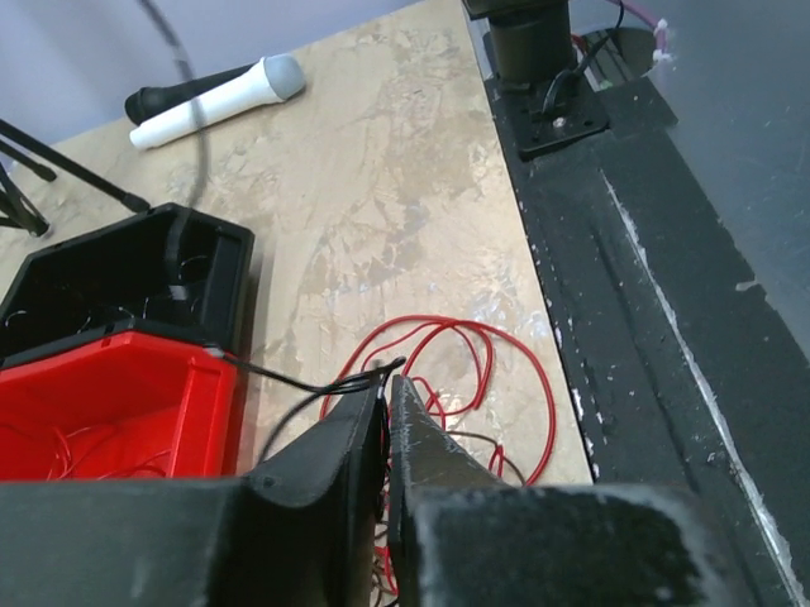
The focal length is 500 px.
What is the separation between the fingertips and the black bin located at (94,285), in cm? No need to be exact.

Around 38cm

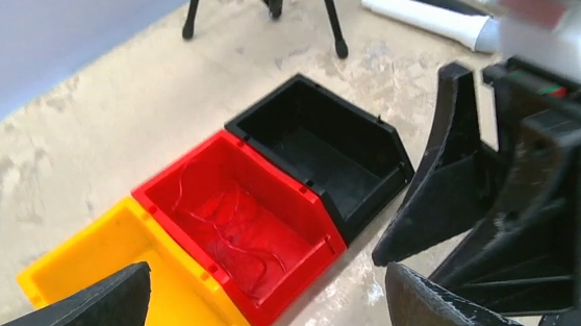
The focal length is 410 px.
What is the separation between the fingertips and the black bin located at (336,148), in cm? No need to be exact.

Around 38cm

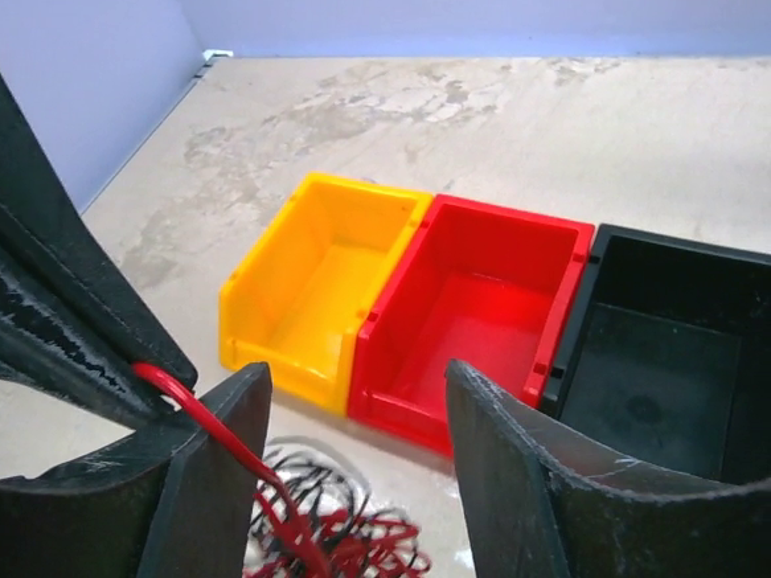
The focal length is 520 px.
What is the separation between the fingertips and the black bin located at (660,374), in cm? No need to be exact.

Around 31cm

